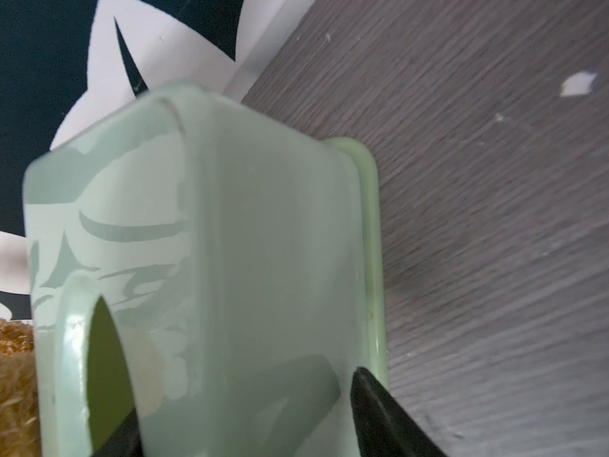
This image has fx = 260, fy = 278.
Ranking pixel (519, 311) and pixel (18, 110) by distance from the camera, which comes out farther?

Pixel (18, 110).

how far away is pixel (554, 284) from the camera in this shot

0.102 meters.

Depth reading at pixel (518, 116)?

0.106 meters.

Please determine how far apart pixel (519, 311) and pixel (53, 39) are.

0.240 meters.

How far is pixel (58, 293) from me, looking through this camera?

0.080 meters.

